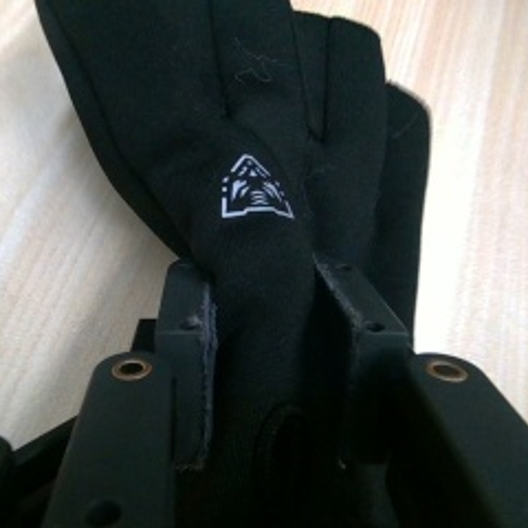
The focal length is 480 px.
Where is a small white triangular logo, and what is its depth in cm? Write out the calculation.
Pixel: (258, 190)
Edge pixels: (221, 187), (280, 187)
Size in pixels = 280 − 221 = 59 px
Actual size ≈ 1.2 cm
Distance = focal length × actual size ÷ size in pixels = 480 × 1.2 ÷ 59 = 9.8 cm
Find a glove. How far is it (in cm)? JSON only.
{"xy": [245, 122], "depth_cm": 11.3}
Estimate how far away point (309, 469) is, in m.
0.087
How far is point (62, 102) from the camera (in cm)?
13.9
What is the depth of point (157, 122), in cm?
10.2
